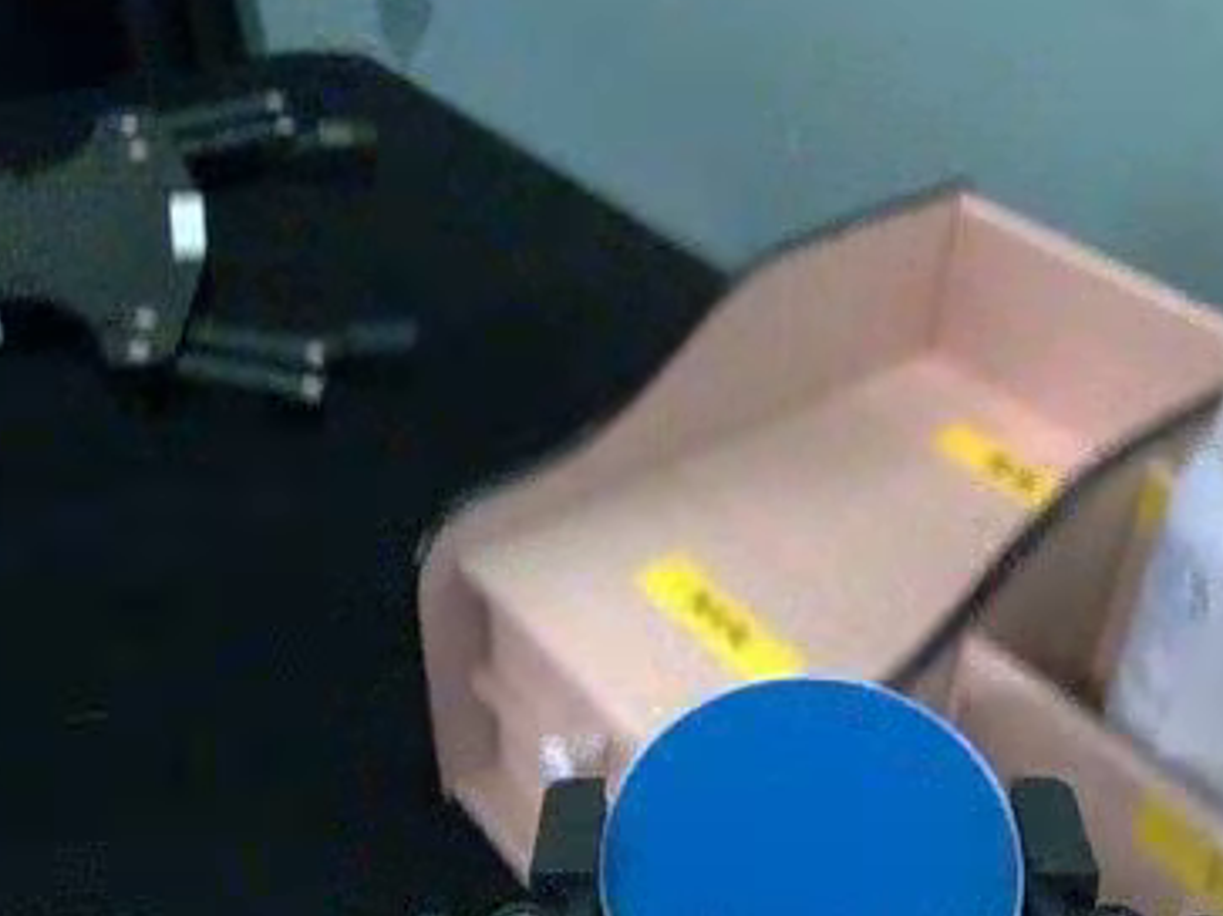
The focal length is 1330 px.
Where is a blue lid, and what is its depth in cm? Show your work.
Location: (810, 840)
Endpoints: (604, 873), (1019, 873)
Size in pixels = 1019 - 604 = 415 px
True size ~ 4.5 cm
Distance from the camera = focal length * true size / size in pixels = 1330 * 4.5 / 415 = 14.4 cm
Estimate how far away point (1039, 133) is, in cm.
47.6
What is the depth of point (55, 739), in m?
0.379
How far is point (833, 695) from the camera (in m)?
0.157
